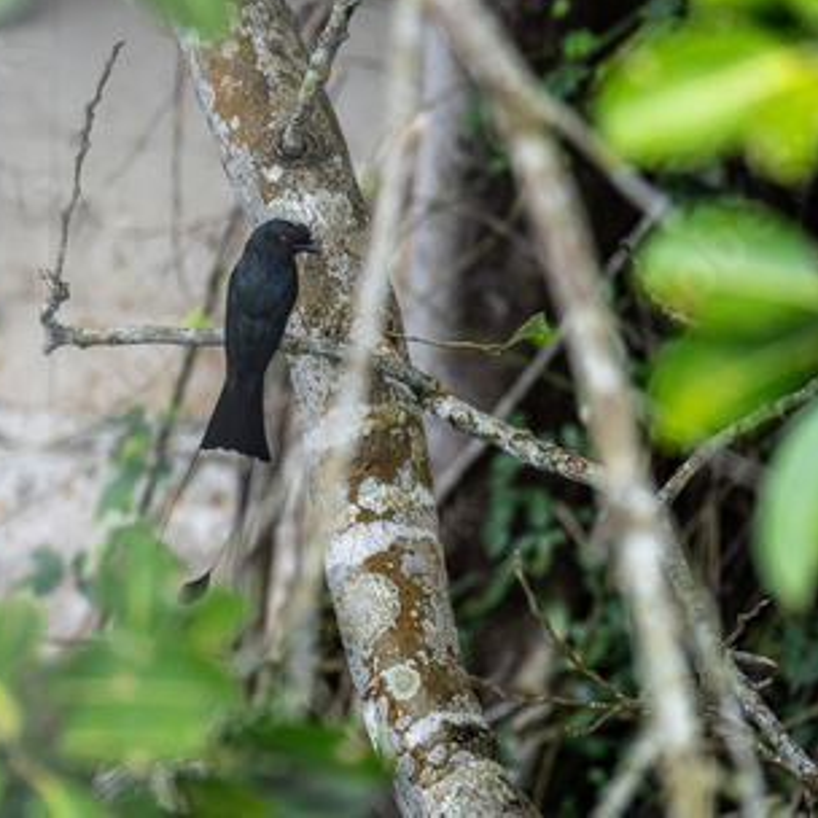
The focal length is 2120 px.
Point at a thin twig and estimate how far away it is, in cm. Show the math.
Location: (388, 367)
Edge pixels: (44, 324), (604, 474)
Apparent size = √((604 − 44)² + (474 − 324)²) = 580 px
Physical size ≈ 70.5 cm
Distance from the camera = focal length × physical size ÷ apparent size = 2120 × 70.5 ÷ 580 = 257.7 cm
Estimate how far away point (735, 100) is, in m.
1.57
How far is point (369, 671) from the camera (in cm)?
246.3
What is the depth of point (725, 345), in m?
1.61
